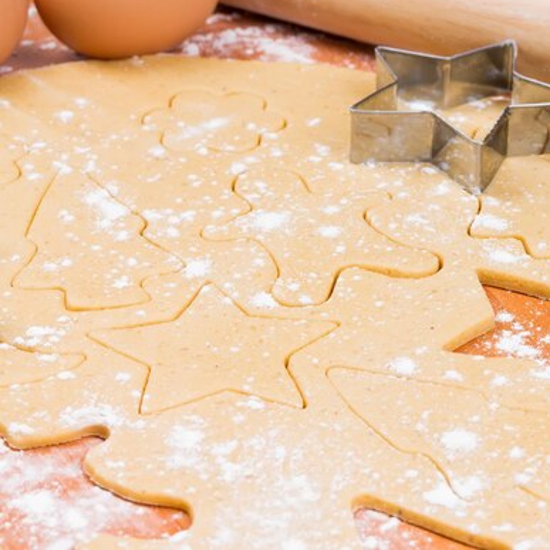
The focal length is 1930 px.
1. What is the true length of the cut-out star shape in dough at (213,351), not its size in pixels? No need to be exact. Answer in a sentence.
I make the cut-out star shape in dough at (213,351) about 58mm.
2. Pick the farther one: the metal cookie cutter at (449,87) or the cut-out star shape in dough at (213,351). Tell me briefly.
Looks like the metal cookie cutter.
